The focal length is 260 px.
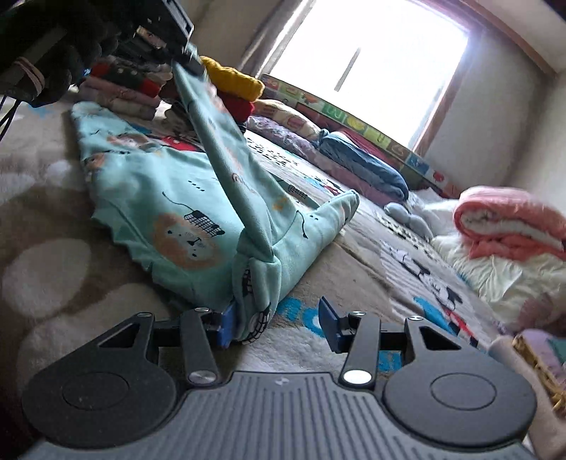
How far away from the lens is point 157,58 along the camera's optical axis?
0.627ft

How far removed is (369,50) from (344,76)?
0.325m

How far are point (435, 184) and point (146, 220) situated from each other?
1872 millimetres

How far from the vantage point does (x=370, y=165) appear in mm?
1303

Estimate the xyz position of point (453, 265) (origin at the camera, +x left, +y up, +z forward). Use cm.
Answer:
(-62.3, -9.3, 80.2)

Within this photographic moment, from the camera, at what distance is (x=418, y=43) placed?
1415mm

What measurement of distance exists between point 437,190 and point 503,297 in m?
1.261

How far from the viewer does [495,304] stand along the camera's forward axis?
1.790 ft

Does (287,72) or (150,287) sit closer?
(150,287)

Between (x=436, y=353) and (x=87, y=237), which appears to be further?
(x=87, y=237)

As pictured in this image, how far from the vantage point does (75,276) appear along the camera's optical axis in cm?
11.9

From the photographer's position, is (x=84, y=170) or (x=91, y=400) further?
(x=84, y=170)

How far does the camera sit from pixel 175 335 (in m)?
0.083

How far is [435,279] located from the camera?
521 millimetres

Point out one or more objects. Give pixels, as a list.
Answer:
- cartoon-print bedspread (417,269)

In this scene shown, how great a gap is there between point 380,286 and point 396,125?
178.3cm

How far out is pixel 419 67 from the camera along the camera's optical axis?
1.489 metres

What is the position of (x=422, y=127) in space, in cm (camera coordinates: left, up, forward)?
(-104.3, 81.8, 160.4)
